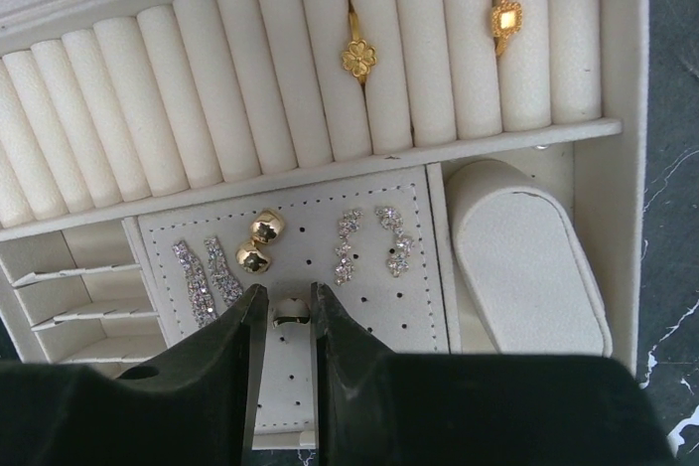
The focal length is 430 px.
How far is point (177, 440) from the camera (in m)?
0.06
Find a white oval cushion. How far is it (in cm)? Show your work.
Position in the image: (523, 259)
Edge pixels: (468, 288), (579, 243)
Size in pixels = sqrt((579 - 468)**2 + (288 - 243)**2) = 120 px
True size ~ 3.3 cm
Depth = focal length * true size / size in pixels = 430 * 3.3 / 120 = 11.8 cm
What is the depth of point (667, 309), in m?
0.21
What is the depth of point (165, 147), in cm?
15.0
